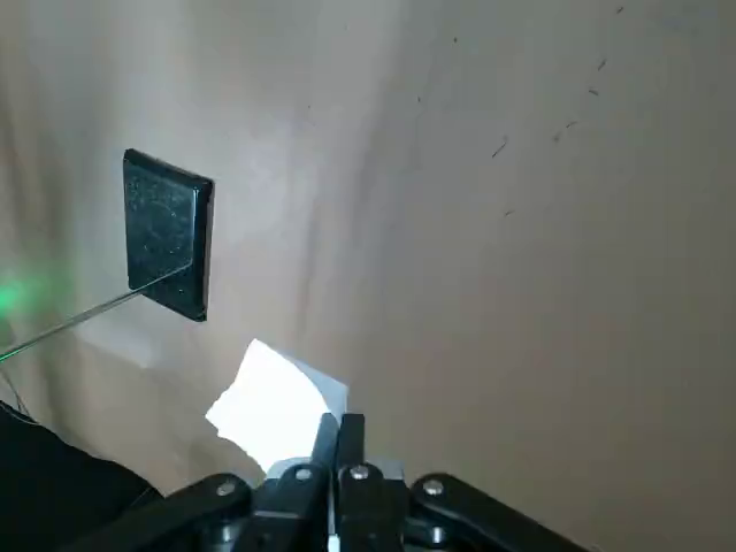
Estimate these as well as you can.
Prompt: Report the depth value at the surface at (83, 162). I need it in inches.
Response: 24 inches

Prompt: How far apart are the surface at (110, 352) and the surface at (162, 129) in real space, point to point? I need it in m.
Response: 0.43 meters

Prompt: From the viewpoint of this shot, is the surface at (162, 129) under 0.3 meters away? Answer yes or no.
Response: No

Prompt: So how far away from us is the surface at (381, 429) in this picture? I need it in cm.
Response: 58 centimeters

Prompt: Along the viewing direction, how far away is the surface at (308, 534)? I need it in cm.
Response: 9 centimeters

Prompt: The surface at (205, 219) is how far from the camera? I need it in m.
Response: 0.55 meters

